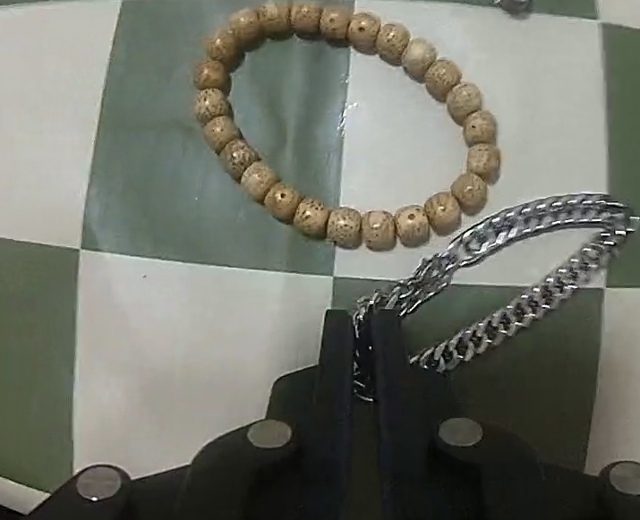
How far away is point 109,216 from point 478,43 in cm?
12.9

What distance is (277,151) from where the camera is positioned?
161 mm

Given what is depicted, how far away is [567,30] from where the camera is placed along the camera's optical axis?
155mm

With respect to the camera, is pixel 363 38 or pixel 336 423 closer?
pixel 336 423

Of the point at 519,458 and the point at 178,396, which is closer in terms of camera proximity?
the point at 519,458

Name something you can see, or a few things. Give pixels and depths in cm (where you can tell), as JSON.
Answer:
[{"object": "bead bracelet", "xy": [343, 124]}, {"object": "checked table", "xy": [12, 289], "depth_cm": 16.8}, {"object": "steel chain", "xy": [519, 279]}]

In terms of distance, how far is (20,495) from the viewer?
16.6 cm

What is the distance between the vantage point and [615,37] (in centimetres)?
15.3

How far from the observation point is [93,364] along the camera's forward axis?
0.165 metres

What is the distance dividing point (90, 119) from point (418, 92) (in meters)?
0.107

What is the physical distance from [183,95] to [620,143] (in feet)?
0.462

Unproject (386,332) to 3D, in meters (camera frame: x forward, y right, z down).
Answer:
(0.118, 0.014, 0.016)

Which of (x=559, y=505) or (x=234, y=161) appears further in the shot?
(x=234, y=161)

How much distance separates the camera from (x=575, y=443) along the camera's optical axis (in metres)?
0.153

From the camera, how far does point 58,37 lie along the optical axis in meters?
0.169

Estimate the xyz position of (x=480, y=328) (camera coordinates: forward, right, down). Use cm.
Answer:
(15.7, 4.7, 2.1)

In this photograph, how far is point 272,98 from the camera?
0.532ft

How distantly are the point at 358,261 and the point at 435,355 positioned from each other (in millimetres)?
36
